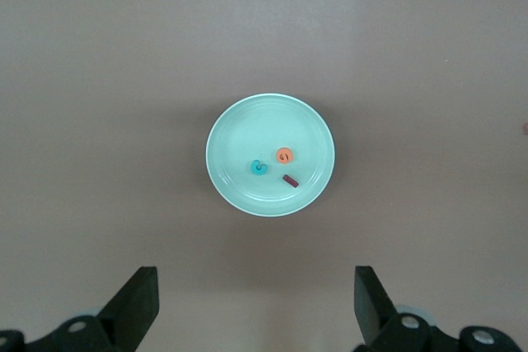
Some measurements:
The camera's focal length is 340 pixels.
### How far ahead of your fingertips is the round mint-green plate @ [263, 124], counting only the way the gripper faces?
37.0 centimetres

### In the wrist camera's image, what's the vertical gap between the round mint-green plate and the gripper's pointing direction?
6.4 centimetres up

